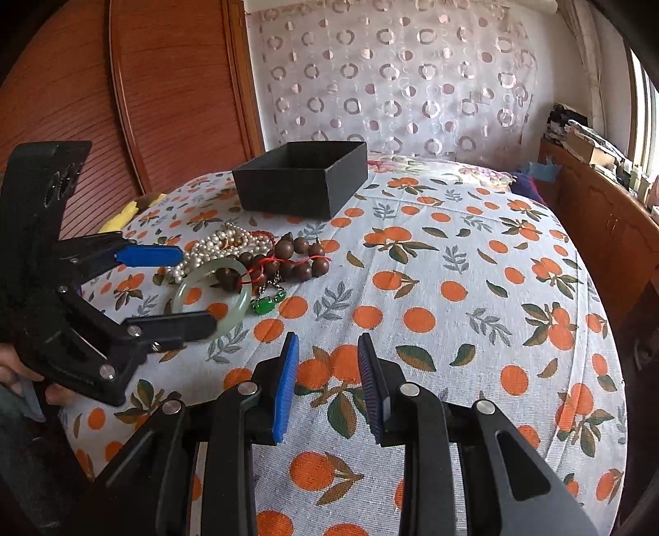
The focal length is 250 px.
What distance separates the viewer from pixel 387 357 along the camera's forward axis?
14.1 cm

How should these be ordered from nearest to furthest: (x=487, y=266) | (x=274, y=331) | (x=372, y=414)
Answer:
(x=372, y=414) < (x=274, y=331) < (x=487, y=266)

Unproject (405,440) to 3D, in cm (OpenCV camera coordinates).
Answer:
(2.4, 5.1, 6.5)

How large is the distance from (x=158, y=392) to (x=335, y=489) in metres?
0.127

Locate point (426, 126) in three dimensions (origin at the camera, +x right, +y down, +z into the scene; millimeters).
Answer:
(782, -1208, 1658)

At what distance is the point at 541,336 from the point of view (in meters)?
0.129

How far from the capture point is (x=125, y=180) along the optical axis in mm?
680

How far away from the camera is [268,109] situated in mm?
1940

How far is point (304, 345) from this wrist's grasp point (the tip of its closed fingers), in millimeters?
30

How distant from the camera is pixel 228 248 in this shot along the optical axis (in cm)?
23.5

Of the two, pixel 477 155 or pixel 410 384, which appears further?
pixel 477 155

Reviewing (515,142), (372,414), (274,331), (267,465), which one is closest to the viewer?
(372,414)

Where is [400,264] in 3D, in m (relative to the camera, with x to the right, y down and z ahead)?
(0.059, -0.011, 0.201)

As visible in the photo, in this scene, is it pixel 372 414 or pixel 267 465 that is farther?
pixel 267 465

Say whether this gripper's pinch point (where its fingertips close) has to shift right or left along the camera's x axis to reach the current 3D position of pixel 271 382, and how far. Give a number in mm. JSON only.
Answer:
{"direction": "left", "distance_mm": 21}

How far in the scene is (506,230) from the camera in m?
0.224

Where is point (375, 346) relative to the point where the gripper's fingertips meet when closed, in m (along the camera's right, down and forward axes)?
(0.028, 0.005, 0.019)

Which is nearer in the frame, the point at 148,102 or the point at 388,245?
the point at 388,245

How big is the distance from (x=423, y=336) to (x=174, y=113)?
1.201 metres

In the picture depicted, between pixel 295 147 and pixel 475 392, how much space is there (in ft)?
1.214

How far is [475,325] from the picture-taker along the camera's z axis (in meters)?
0.148

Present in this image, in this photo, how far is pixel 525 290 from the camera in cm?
16.2

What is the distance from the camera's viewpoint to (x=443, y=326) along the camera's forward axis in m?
0.152

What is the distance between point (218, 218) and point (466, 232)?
0.967 ft

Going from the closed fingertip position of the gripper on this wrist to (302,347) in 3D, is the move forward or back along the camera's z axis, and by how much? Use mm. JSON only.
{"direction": "forward", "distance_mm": 24}

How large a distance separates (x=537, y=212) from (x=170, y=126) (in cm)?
122.0

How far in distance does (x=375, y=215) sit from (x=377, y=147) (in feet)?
6.569
